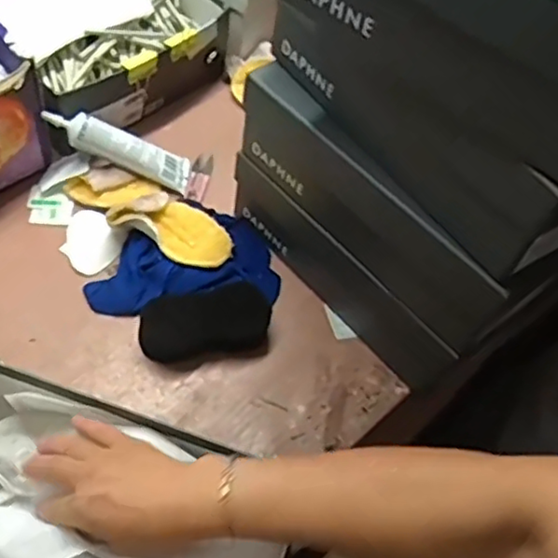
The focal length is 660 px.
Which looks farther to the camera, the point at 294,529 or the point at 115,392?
the point at 115,392

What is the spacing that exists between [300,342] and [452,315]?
0.167 meters

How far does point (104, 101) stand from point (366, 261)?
1.150 feet

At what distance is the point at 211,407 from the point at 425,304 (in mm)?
216

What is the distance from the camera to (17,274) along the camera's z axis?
0.672m

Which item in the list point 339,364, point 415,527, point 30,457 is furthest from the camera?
point 339,364

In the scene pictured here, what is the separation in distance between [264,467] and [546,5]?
304 mm

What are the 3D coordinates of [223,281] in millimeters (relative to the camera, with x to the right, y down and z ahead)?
(-59, 4, 690)

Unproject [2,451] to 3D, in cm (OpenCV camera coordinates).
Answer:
(-22.1, 13.8, 49.9)

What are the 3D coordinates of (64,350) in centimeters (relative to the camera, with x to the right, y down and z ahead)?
(-21.3, 7.1, 63.2)

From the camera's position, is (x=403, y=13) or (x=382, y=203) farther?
(x=382, y=203)

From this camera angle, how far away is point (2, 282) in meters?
0.665

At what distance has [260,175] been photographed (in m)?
0.673

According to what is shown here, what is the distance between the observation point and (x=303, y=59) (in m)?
0.584

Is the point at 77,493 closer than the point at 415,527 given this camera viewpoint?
No

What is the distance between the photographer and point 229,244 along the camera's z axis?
2.309 feet

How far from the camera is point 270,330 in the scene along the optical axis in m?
0.668

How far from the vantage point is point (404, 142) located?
519 millimetres

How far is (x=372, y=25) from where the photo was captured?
45.5 cm

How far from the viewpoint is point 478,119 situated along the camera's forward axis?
0.436 metres

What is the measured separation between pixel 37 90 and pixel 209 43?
24.6 centimetres

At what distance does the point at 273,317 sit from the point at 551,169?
32.5cm

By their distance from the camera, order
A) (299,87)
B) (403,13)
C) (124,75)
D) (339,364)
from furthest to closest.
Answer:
(124,75) > (339,364) > (299,87) > (403,13)
